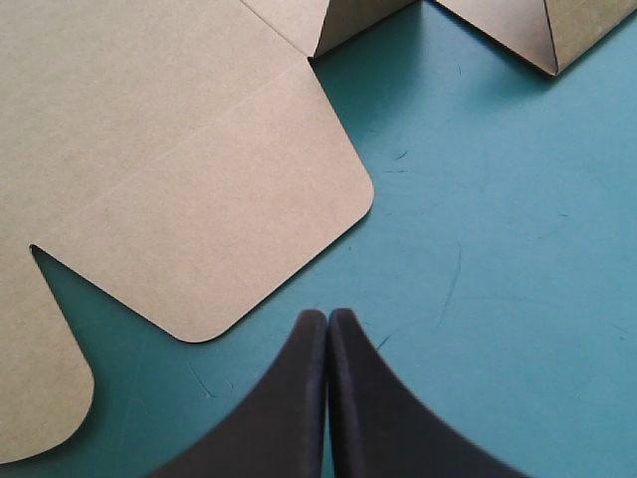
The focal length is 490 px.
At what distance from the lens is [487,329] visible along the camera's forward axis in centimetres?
22.7

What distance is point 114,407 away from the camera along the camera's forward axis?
213mm

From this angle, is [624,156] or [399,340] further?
[624,156]

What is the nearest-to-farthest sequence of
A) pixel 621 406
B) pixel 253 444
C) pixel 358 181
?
pixel 253 444, pixel 621 406, pixel 358 181

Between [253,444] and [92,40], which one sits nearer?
[253,444]

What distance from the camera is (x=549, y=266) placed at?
241 mm

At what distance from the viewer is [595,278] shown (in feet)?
0.781

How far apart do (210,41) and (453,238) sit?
189 millimetres

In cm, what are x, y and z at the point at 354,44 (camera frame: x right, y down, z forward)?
(2.3, -10.7, 30.6)

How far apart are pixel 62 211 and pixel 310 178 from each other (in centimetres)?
12.8

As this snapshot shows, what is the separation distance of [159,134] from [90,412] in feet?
0.470

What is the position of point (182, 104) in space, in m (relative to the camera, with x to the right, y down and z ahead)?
(-0.077, -0.064, 0.283)

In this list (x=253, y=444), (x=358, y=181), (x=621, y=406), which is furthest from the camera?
(x=358, y=181)

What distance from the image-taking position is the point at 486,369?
0.219m

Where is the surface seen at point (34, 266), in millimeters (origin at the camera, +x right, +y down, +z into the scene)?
(-136, 24, 239)

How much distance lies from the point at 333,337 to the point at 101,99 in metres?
0.242

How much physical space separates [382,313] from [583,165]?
13.8 centimetres

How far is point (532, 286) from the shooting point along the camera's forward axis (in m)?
0.236

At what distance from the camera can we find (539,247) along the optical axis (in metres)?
0.245

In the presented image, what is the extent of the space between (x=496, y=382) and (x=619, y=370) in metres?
0.055

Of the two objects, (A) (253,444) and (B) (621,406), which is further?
(B) (621,406)

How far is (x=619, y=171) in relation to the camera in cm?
26.4

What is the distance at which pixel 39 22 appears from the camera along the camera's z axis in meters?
0.313
